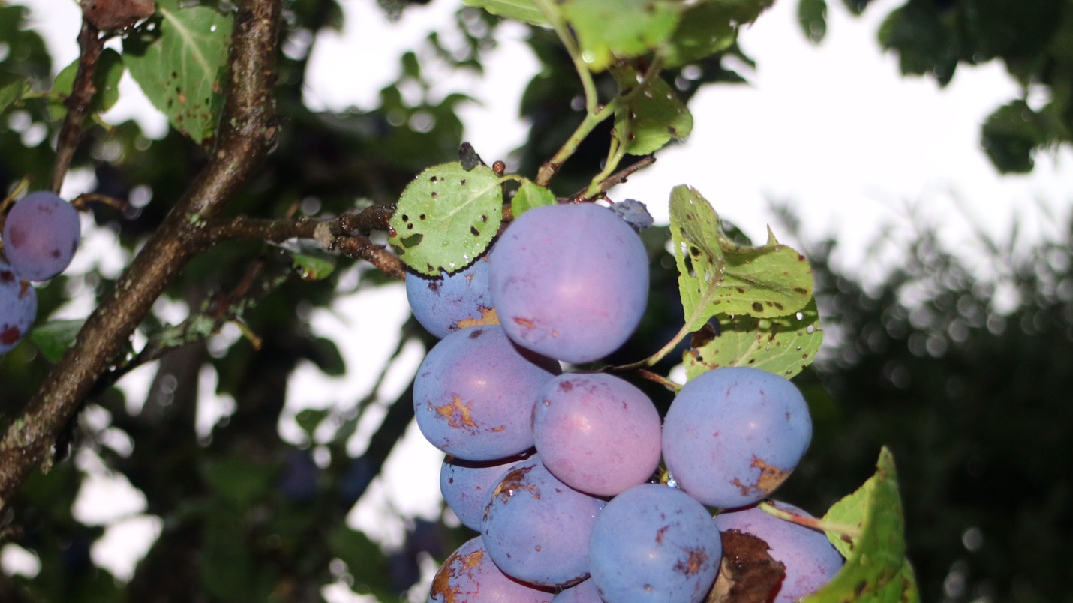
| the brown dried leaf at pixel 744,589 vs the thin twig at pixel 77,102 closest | the brown dried leaf |
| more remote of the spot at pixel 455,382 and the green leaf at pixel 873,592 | the spot at pixel 455,382 |
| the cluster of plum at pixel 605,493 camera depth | 23 centimetres |
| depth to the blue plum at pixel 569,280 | 22 centimetres |
